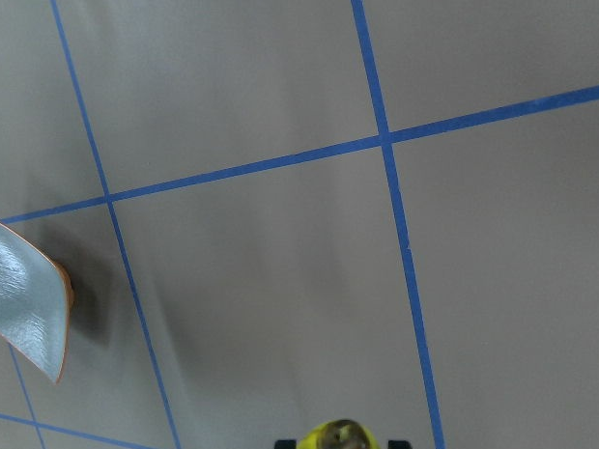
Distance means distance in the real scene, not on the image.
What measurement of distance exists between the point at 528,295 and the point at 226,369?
37.4 centimetres

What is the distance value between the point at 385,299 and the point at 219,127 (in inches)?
10.08

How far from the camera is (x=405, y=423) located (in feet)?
1.532

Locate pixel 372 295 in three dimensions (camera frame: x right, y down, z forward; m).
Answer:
(0.074, 0.072, 0.450)

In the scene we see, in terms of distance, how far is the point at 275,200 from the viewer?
480 mm

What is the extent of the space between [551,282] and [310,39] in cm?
30.2

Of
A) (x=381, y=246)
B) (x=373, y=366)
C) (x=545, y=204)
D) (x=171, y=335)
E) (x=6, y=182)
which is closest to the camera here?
(x=545, y=204)

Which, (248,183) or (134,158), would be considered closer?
(248,183)

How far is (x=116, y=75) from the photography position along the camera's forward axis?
551mm

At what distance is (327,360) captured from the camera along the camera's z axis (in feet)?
1.630

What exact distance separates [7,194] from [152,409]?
0.421 m

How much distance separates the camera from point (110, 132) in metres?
0.579

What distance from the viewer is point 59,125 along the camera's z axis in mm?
625

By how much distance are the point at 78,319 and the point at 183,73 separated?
0.445 m

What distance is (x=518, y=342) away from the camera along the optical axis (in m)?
0.390

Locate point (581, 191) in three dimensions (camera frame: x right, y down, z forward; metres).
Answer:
(0.217, -0.025, 0.341)

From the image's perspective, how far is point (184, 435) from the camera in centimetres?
65.5

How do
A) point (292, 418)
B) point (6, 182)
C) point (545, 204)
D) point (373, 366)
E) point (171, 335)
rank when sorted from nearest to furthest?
point (545, 204) < point (373, 366) < point (292, 418) < point (171, 335) < point (6, 182)

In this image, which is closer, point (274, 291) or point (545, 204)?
point (545, 204)

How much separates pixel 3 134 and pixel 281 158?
508mm

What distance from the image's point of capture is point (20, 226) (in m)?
0.735

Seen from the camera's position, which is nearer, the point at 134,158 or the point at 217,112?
the point at 217,112

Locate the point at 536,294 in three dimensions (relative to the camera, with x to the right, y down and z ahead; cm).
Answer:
(20.0, 5.9, 37.4)
